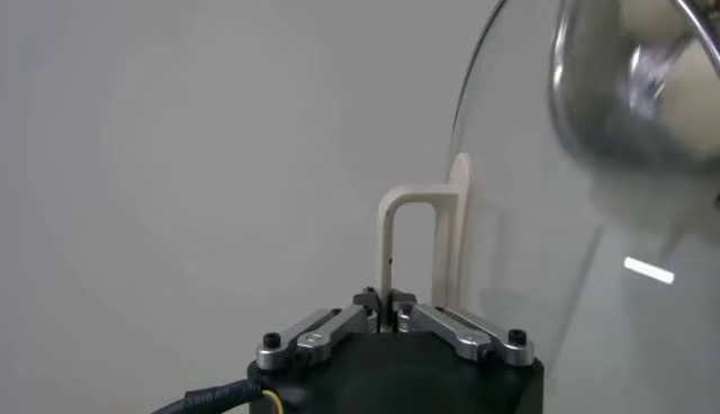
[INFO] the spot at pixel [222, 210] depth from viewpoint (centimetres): 56.8
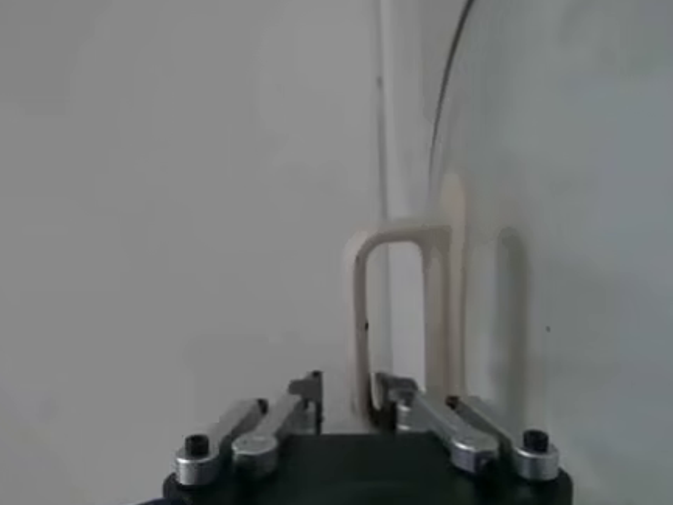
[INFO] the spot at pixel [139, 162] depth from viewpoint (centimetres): 55.7
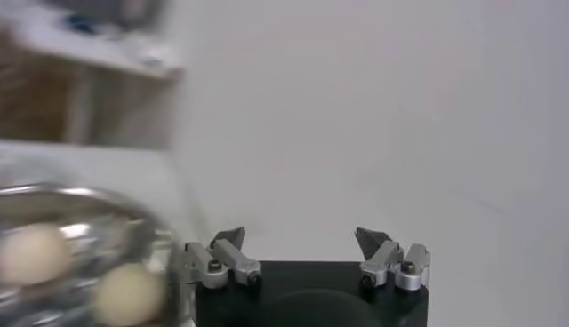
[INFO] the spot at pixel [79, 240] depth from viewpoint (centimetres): 40.4
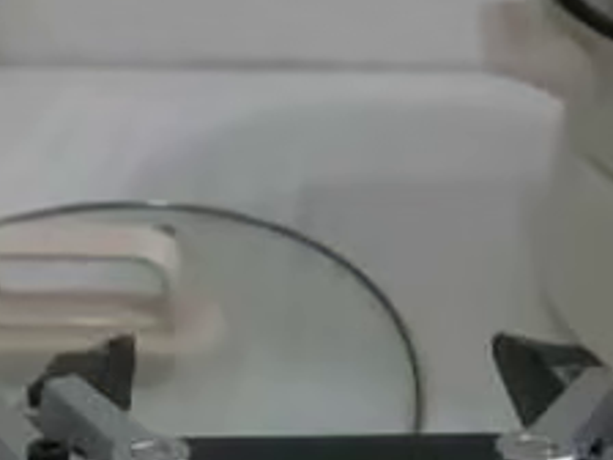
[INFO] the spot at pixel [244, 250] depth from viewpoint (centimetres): 47.4
